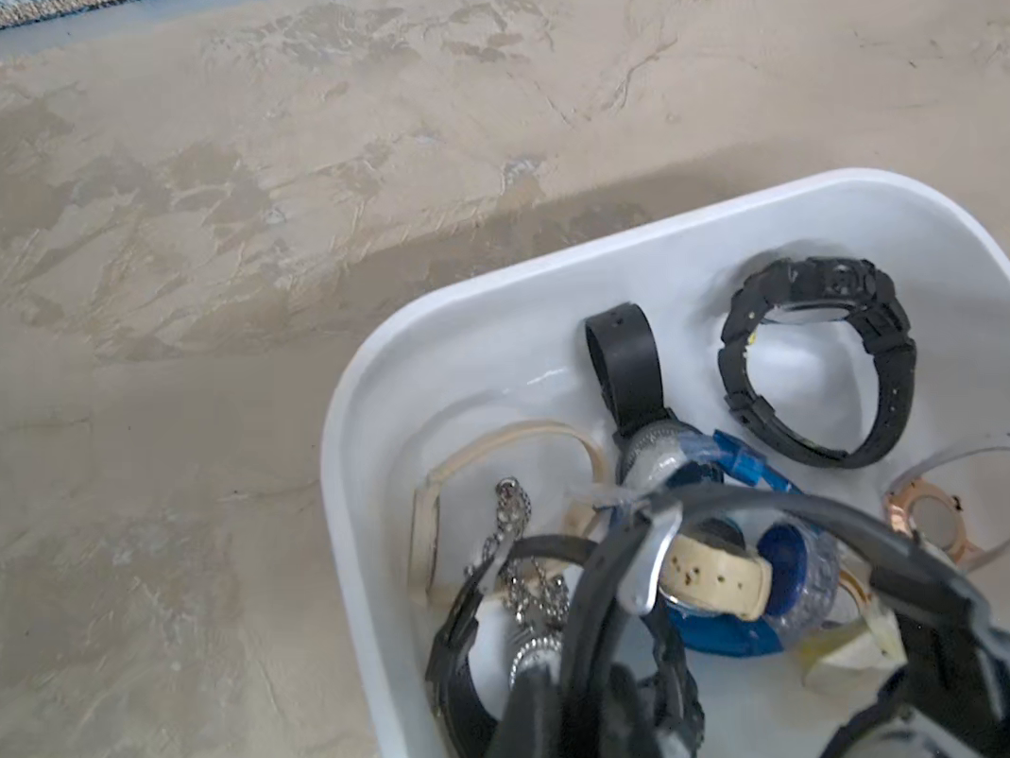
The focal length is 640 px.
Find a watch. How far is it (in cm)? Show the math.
Position in the image: (843, 285)
Edges: (817, 258), (817, 466)
Span in the image = 466 - 258 = 208 px
Actual span ≈ 7.5 cm
Depth = focal length × actual span / span in the image = 640 × 7.5 / 208 = 23.1 cm
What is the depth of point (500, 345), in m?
0.232
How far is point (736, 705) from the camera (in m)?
0.216
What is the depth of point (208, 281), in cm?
26.1
